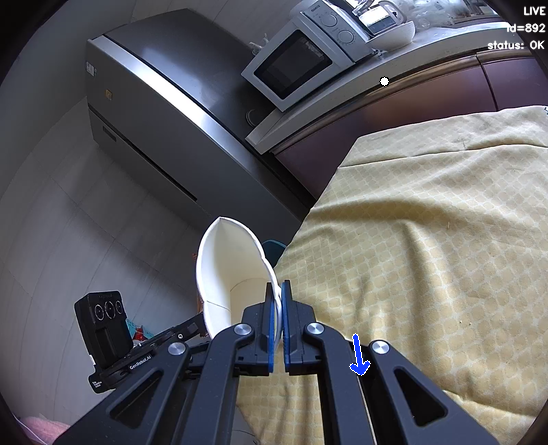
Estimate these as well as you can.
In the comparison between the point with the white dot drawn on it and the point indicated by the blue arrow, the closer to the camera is the point indicated by the blue arrow.
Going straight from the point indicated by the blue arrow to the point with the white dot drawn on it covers 52 cm.
